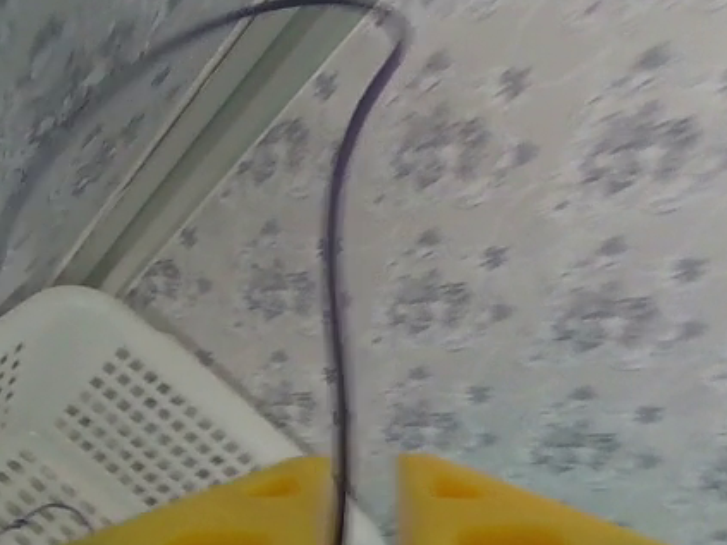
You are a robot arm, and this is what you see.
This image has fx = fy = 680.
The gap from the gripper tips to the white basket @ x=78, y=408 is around 347 mm.
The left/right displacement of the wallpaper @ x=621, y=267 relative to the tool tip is 121 mm right.
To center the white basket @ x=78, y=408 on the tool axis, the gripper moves 164 mm left and 187 mm down.
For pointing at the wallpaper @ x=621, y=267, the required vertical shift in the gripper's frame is down.
